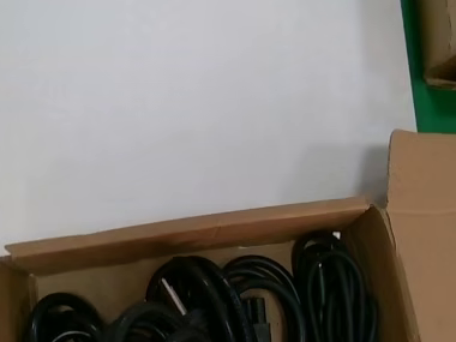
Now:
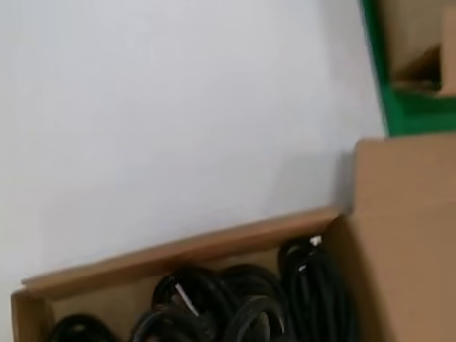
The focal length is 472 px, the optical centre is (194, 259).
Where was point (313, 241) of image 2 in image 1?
[336, 235]
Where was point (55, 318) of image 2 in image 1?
[39, 295]
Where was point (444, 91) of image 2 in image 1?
out of view
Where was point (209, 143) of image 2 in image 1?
[227, 122]
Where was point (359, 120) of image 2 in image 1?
[390, 115]
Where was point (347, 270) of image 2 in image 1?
[371, 270]
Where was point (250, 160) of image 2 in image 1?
[269, 145]
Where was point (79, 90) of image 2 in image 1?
[90, 50]
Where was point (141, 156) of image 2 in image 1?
[151, 128]
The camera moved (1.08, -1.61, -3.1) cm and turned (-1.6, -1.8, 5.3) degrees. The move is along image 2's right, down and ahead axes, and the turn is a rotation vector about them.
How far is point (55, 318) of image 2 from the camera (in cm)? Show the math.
Same point in image 1: (39, 295)
Lens distortion: small
Corrected for the turn = (39, 295) rotated by (1.6, 1.8, -5.3) degrees = (59, 295)
Disparity in y = 295 - 318 = -23 px
Pixels from centre = 295 - 259 = 36 px
Depth = (focal length * move down - pixels from centre * move ahead) / disparity = (472 * (-1.61) - 36 * (-3.1)) / (-23) = (-759.92 - (-111.6)) / (-23) = -648.32 / (-23) = 28.2 cm
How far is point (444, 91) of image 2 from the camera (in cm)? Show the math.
Same point in image 1: out of view, so can't triangulate
Depth: about 28.4 cm
